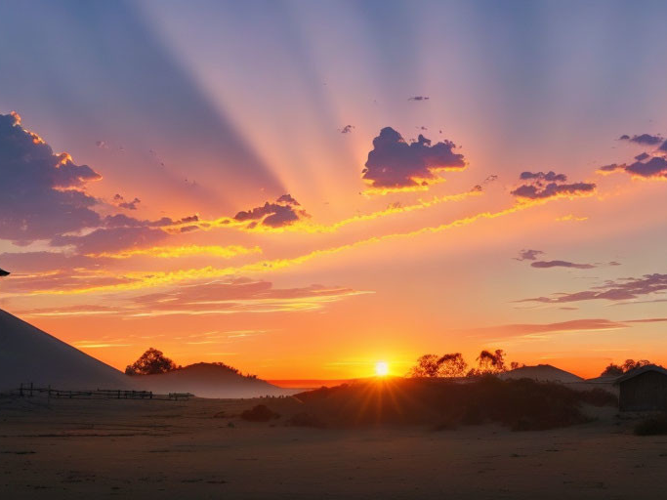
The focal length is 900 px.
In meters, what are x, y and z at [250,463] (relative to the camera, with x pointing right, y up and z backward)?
(-2.96, -7.60, -31.85)

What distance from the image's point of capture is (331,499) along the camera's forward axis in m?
22.7

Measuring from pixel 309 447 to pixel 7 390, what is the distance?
33.3 m

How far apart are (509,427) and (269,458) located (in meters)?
19.3

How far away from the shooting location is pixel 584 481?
2575 centimetres

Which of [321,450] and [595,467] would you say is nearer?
[595,467]

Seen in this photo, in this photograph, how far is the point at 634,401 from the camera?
155 ft

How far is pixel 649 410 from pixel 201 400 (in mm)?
37929

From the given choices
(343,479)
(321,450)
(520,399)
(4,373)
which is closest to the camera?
(343,479)

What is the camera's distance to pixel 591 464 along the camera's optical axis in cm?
3010

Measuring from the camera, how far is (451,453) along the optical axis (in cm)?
3509

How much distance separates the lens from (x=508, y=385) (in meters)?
53.4

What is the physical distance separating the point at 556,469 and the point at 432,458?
18.1 feet

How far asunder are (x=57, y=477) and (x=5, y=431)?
2138 centimetres

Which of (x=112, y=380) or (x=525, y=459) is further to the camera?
(x=112, y=380)

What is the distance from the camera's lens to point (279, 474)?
1117 inches

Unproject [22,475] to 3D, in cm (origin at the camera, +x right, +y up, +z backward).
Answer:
(-971, -705, -2743)

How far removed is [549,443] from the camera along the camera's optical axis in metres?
38.6

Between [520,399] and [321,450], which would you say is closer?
[321,450]

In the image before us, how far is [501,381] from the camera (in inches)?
2148

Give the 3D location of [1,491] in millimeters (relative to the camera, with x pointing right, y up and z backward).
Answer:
(-8990, -6560, -23709)

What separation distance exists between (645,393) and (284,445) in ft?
62.2

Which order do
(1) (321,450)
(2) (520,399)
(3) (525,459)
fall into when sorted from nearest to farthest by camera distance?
(3) (525,459) < (1) (321,450) < (2) (520,399)
